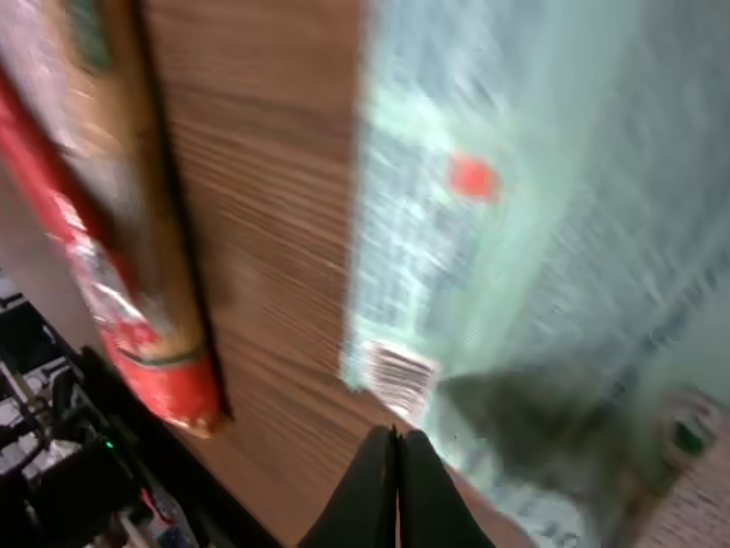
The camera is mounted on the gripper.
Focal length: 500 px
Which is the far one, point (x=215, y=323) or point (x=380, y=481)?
Point (x=215, y=323).

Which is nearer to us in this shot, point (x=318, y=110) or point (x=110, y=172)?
Point (x=318, y=110).

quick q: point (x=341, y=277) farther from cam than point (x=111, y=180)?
No.

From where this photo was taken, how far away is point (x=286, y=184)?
~14.0 centimeters.

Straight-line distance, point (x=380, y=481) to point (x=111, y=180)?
~14.8 centimeters.

